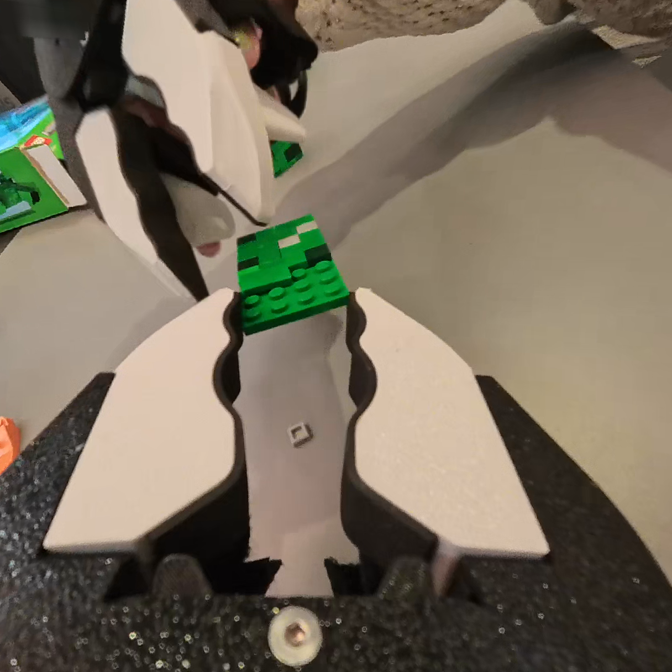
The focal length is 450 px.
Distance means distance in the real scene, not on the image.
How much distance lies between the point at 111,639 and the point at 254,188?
0.356ft

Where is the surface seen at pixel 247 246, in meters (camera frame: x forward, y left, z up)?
(0.162, 0.033, 0.034)

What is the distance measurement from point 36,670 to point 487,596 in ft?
0.173

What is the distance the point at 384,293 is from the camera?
228mm

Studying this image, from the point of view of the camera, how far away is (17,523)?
6.1cm

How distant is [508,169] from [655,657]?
0.824ft

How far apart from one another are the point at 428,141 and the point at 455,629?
0.310 meters

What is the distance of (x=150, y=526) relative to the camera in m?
0.062

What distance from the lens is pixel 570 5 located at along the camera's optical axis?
0.281 metres

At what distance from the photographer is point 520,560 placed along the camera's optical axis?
0.065 meters

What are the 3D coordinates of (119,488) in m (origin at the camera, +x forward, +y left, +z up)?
(0.067, 0.034, -0.024)

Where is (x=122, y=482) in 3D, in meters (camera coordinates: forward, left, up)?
(0.068, 0.034, -0.023)

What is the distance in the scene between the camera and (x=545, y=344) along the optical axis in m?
0.183

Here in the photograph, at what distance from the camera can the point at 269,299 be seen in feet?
0.440

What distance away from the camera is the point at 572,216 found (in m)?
0.223

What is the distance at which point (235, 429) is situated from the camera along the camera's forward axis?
0.079 m

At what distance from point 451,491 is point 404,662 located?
28 mm
